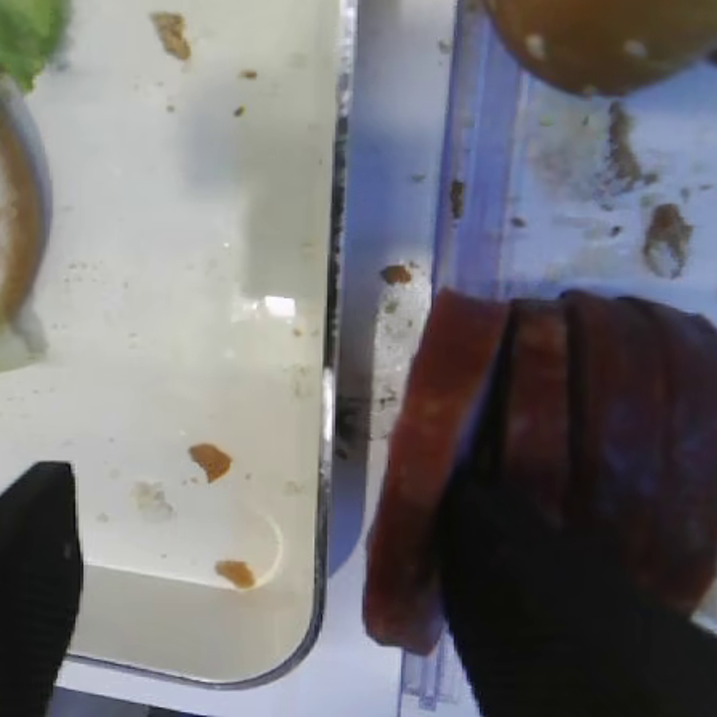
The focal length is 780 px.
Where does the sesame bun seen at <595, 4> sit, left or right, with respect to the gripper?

right

